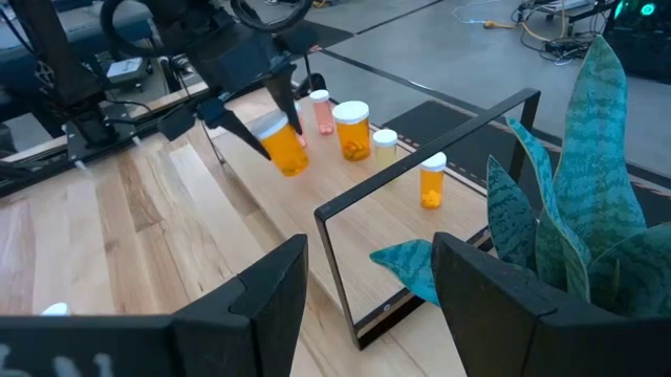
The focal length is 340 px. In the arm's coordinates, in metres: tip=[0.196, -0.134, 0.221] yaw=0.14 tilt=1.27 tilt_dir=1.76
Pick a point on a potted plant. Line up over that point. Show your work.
Potted plant: at (587, 199)
Going straight down, the gripper lands: below the picture
Error right in the picture ~ 0.127 m
Error up in the picture ~ 0.080 m
Picture right, in the arm's axes = (cos(yaw), sin(yaw)) = (cos(0.14), sin(0.14)) = (0.990, 0.140)
Picture up, in the arm's axes = (-sin(yaw), cos(yaw)) = (-0.140, 0.990)
Move = error right * picture right + error up * picture up = 0.127 * (0.990, 0.140) + 0.080 * (-0.140, 0.990) = (0.115, 0.097) m
New position = tip + move = (0.196, -0.134) + (0.115, 0.097) = (0.311, -0.037) m
Length of the move = sqrt(0.115**2 + 0.097**2) = 0.150 m
Already lined up (within 0.02 m)? 0.150 >= 0.02, so no
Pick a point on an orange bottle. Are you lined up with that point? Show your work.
Orange bottle: at (285, 147)
Going straight down, the gripper lands: below the picture
Error right in the picture ~ -0.090 m
Error up in the picture ~ 0.253 m
Picture right, in the arm's axes = (cos(yaw), sin(yaw)) = (cos(0.14), sin(0.14)) = (0.990, 0.140)
Picture up, in the arm's axes = (-sin(yaw), cos(yaw)) = (-0.140, 0.990)
Move = error right * picture right + error up * picture up = -0.090 * (0.990, 0.140) + 0.253 * (-0.140, 0.990) = (-0.125, 0.238) m
New position = tip + move = (0.196, -0.134) + (-0.125, 0.238) = (0.071, 0.104) m
Length of the move = sqrt((-0.125)**2 + 0.238**2) = 0.269 m
Lined up (within 0.02 m)? 0.269 >= 0.02, so no
